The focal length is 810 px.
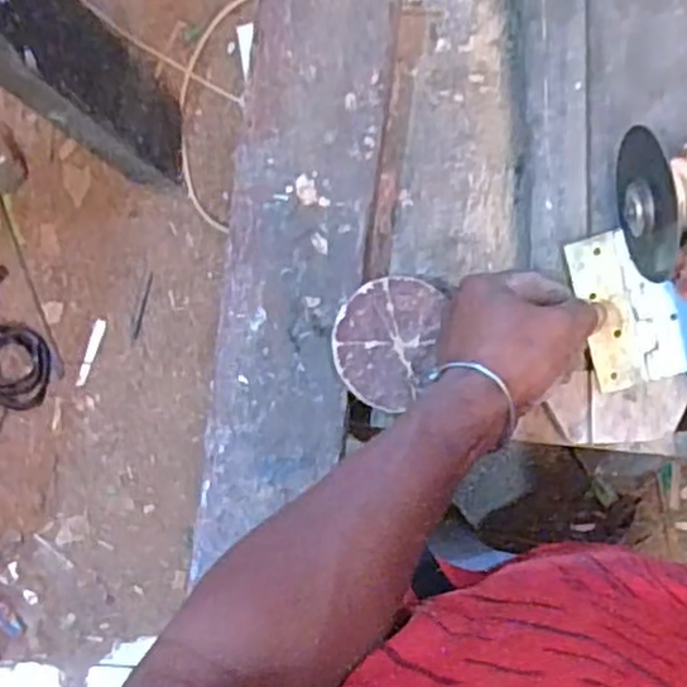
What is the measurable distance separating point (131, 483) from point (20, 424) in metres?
0.209

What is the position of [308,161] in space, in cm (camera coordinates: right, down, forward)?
(-2.5, -12.1, 61.4)

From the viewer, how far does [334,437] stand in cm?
57.8

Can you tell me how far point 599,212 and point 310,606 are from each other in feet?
1.100

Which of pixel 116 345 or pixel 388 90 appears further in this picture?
pixel 116 345

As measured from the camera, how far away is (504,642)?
13.32 inches

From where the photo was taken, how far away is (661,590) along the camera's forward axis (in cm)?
38.8

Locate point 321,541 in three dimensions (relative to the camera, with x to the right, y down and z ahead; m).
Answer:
(-0.010, 0.091, 0.359)

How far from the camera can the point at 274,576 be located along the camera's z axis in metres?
0.340

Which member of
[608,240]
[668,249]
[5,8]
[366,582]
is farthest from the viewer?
[5,8]

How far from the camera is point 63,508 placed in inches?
52.47

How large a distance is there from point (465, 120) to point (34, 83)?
2.009 feet

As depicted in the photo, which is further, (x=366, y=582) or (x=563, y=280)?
(x=563, y=280)

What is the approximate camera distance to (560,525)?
46.43 inches

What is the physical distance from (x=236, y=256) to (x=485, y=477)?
0.734m

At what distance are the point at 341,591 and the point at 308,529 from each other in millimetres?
33

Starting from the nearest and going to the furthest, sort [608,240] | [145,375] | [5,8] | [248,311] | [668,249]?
[668,249] → [608,240] → [248,311] → [5,8] → [145,375]

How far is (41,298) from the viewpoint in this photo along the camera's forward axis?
4.484 feet

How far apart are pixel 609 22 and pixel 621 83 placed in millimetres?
38

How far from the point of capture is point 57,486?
52.55 inches

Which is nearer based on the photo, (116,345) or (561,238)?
(561,238)

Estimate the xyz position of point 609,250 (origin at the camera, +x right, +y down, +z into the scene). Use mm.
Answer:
(167, -52, 536)

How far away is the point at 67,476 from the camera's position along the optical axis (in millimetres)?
1330
